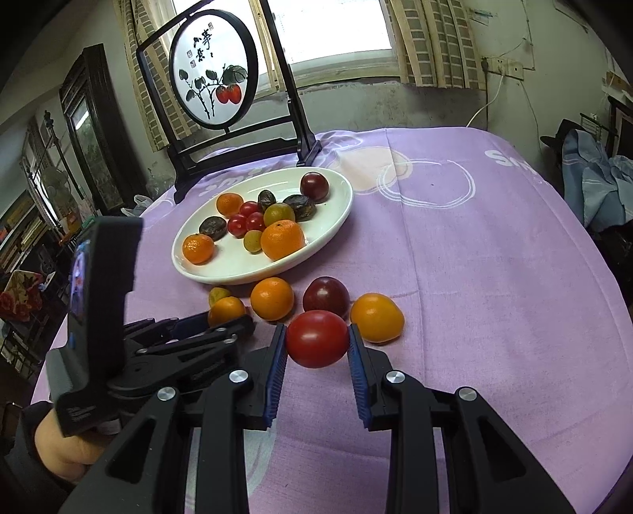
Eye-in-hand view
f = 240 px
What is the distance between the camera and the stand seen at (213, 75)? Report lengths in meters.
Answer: 0.342 m
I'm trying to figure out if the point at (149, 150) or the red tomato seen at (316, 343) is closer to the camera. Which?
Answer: the red tomato seen at (316, 343)
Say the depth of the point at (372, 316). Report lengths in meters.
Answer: 0.165 m
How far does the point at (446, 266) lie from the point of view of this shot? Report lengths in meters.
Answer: 0.209 m
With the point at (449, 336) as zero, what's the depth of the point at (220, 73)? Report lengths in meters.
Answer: 0.171 m
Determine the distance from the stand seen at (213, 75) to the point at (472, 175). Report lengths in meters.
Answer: 0.513 m
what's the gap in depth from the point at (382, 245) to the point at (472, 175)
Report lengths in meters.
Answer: 0.044 m
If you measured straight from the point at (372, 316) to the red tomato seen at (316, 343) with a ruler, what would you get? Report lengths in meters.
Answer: 0.071 m
